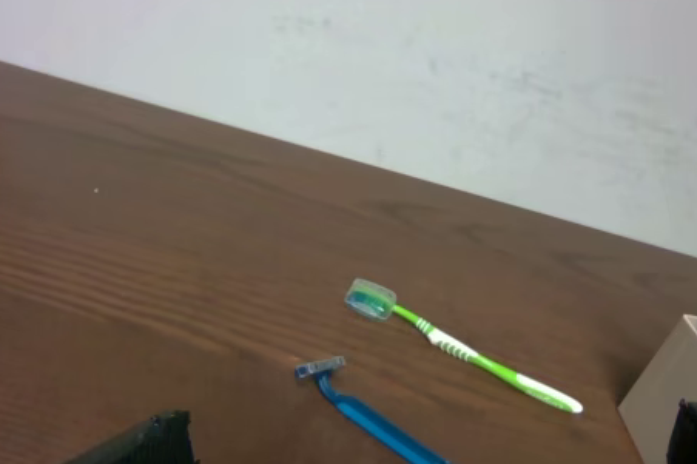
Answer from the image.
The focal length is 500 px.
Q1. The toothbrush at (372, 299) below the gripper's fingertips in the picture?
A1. No.

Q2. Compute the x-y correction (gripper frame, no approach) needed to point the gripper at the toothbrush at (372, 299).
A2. Shift 3.6 cm to the left and 12.2 cm down.

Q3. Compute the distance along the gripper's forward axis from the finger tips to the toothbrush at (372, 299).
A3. Around 25.1 cm to go.

